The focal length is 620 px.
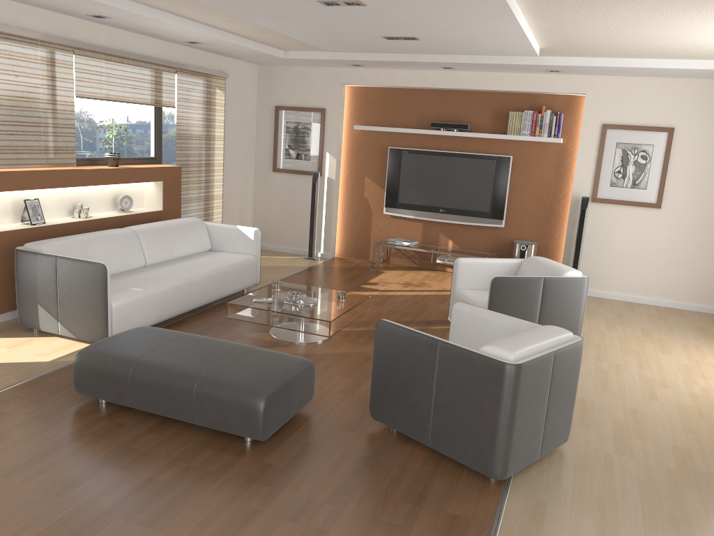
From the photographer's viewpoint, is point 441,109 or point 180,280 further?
point 441,109

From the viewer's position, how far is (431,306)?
20.9ft

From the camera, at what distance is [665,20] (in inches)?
169

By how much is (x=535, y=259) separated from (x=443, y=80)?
3031mm

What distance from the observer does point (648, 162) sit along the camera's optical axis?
271 inches

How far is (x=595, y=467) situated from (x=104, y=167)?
4981 mm

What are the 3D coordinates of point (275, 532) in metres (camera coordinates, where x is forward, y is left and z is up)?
(2.63, 0.35, -1.12)

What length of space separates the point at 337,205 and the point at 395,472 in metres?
5.64

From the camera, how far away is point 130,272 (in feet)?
17.7

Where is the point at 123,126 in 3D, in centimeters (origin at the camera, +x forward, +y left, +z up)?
(650, 246, 148)

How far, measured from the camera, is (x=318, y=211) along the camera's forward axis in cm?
843

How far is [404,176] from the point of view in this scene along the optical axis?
26.5ft

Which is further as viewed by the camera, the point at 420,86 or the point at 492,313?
the point at 420,86

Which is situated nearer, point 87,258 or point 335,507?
point 335,507

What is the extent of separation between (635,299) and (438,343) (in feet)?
15.9

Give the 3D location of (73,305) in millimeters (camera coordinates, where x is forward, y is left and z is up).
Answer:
(4549, 2085, -274)

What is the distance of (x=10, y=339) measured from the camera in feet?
15.2

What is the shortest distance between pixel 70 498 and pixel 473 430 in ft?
6.26

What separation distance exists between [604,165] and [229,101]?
15.1ft

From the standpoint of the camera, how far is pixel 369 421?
3703mm

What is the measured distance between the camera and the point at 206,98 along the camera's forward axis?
734 centimetres

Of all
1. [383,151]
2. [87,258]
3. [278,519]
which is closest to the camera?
[278,519]

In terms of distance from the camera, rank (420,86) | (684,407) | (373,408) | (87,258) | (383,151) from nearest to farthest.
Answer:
(373,408) → (684,407) → (87,258) → (420,86) → (383,151)
